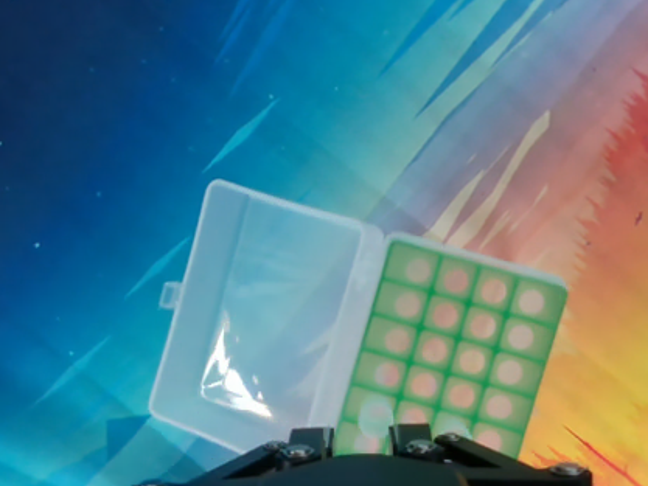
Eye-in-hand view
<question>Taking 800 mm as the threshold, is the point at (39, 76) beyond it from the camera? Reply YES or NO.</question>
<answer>NO</answer>
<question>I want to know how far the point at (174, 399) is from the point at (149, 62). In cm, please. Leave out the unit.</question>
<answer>21.0</answer>
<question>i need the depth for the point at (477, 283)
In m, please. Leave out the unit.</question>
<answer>0.314</answer>
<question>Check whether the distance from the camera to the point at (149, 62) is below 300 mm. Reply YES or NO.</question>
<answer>NO</answer>
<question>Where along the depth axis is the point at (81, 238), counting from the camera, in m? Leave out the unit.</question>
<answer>0.464</answer>
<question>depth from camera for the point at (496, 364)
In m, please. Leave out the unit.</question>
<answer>0.316</answer>
